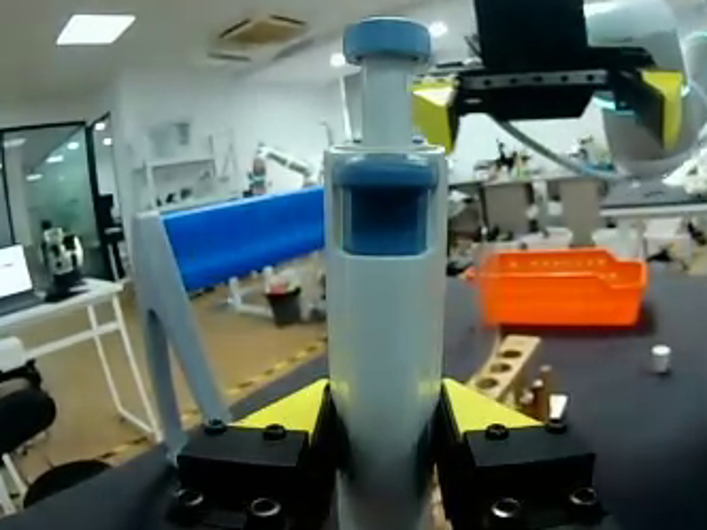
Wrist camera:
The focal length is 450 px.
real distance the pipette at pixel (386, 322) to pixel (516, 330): 0.64 m
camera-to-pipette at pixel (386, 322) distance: 0.09 m
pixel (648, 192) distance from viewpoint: 1.83 m
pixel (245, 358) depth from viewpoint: 2.77 m
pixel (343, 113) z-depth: 6.56 m
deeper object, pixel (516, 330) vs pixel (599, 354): Pixel (516, 330)
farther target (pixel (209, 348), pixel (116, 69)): Pixel (116, 69)
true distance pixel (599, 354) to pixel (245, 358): 2.50 m
